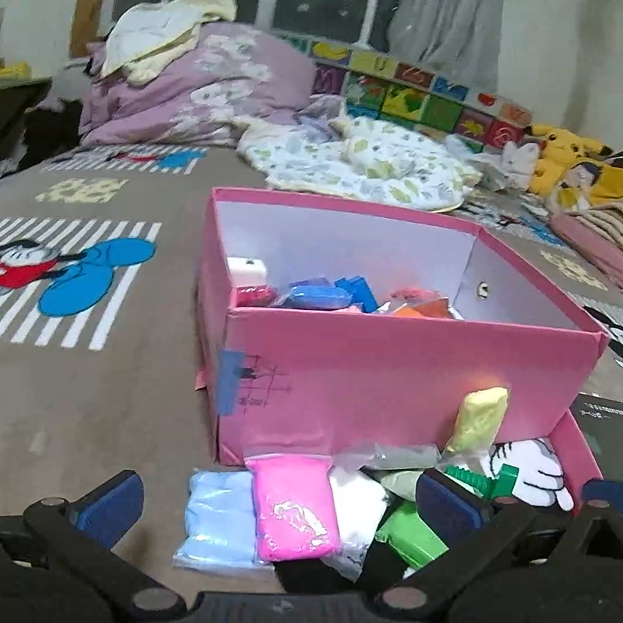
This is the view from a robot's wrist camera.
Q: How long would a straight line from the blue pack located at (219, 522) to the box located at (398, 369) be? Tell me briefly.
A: 12.5 cm
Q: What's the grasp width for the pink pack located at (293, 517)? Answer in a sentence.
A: It measures about 4.2 cm.
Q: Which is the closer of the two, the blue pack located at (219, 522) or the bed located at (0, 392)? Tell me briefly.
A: Closer: the blue pack
